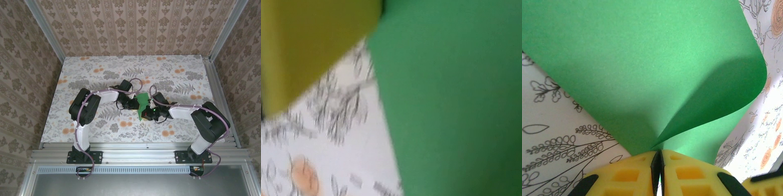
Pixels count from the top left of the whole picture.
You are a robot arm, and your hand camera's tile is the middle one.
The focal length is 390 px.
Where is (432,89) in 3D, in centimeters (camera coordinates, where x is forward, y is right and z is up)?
(9.5, 1.0, 0.2)

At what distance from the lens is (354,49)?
11.1cm

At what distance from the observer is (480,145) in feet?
0.295

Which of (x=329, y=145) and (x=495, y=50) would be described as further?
(x=329, y=145)

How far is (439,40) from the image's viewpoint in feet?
0.297

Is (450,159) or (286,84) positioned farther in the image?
(450,159)

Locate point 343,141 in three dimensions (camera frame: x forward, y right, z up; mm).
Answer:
(126, -15, -14)

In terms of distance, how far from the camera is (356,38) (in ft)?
0.300

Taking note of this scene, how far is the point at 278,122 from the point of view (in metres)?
0.151

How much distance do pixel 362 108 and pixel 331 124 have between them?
0.057 feet

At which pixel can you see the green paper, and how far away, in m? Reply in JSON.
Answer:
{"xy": [508, 74], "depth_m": 0.081}

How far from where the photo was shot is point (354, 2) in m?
0.088

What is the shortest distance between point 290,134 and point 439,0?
8.4 cm

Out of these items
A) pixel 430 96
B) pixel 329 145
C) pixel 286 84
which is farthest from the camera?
pixel 329 145

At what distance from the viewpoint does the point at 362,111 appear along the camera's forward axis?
115 mm

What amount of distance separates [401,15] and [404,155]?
0.037 metres

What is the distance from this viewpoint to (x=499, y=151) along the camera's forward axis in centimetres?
8.7

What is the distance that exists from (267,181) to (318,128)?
0.057 meters
